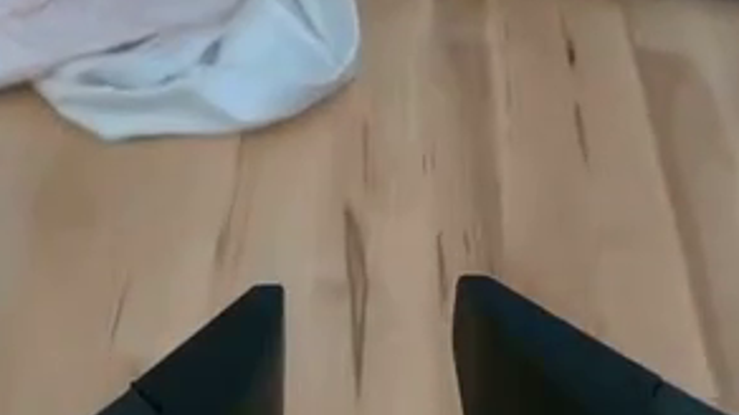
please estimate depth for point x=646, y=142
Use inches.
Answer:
18.2 in
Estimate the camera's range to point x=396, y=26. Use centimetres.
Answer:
49.5 cm
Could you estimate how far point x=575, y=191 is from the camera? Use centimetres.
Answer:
43.1 cm
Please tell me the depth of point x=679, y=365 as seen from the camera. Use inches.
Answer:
14.7 in
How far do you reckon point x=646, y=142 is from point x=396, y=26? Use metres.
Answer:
0.158 m
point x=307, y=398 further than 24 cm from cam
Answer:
yes
